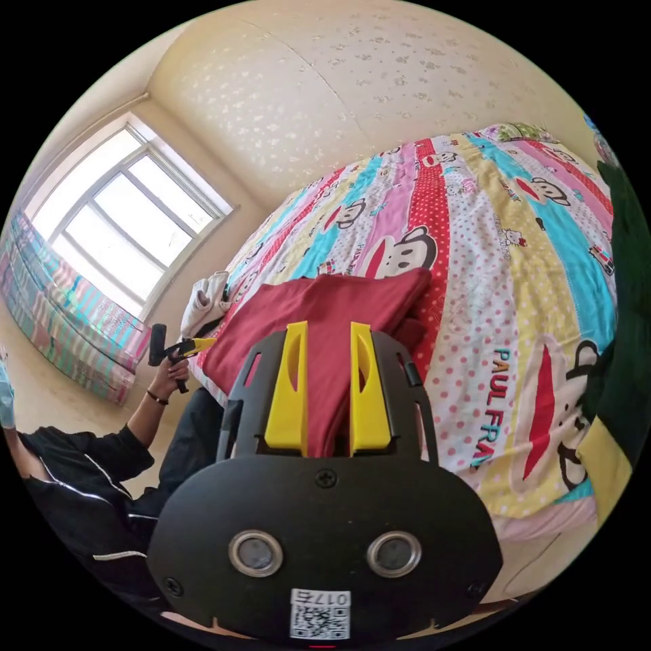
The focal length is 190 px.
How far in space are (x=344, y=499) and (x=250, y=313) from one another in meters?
0.551

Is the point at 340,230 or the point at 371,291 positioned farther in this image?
the point at 340,230

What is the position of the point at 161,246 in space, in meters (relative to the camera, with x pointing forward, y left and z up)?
(1.328, 1.579, 0.820)

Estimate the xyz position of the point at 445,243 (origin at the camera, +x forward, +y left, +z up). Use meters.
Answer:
(0.321, -0.251, 0.182)

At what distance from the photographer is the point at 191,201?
1.463m

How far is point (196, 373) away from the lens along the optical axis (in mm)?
659

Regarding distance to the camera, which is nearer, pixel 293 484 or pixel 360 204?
pixel 293 484

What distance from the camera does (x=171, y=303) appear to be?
1.324 meters

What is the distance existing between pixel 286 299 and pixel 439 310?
0.356 m

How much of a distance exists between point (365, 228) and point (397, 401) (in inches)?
23.16

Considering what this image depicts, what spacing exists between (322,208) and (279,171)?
116.9 cm

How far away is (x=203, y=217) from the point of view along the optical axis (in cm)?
161.6

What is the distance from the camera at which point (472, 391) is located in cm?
17.8

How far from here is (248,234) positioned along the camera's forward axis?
1.776 meters

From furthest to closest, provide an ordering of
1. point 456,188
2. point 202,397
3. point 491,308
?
point 202,397, point 456,188, point 491,308

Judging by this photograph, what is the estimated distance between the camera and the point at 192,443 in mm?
447

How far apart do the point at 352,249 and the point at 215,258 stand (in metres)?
1.604

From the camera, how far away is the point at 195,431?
479 millimetres

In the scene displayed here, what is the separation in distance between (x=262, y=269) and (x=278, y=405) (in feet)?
2.659

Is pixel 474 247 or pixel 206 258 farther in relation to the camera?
pixel 206 258

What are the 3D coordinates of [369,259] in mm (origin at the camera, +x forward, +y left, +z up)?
(444, -112, 178)

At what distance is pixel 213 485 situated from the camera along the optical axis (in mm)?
39

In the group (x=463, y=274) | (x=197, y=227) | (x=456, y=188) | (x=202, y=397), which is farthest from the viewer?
(x=197, y=227)
